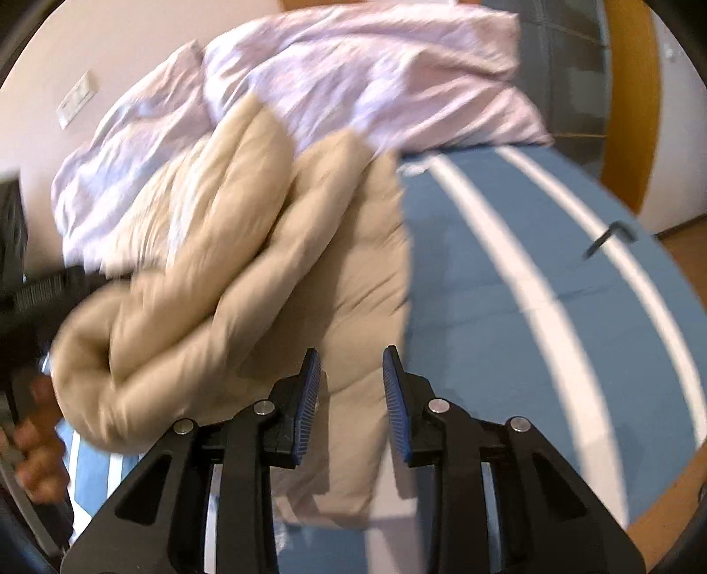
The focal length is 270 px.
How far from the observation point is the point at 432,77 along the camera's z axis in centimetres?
30.1

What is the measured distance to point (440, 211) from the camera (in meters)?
0.271

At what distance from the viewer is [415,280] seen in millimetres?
218

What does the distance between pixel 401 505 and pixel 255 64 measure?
550 millimetres

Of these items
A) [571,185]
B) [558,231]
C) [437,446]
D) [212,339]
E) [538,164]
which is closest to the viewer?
[437,446]

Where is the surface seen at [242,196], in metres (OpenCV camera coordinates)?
(-0.045, -0.037, 0.100)

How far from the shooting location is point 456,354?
16.6 centimetres

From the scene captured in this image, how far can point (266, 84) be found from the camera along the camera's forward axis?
1.040 ft

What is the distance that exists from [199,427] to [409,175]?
35.6 centimetres

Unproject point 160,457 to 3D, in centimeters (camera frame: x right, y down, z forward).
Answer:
(-5.2, 4.7, 4.9)

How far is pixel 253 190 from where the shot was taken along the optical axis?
102 millimetres

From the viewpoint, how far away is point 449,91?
310 mm

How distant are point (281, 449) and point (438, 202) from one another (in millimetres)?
284

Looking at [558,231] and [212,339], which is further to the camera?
[558,231]

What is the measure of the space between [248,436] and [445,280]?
0.609 ft

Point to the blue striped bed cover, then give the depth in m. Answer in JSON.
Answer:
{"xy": [508, 309], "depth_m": 0.176}

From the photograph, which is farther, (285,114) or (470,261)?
(285,114)

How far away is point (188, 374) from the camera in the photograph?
0.084m
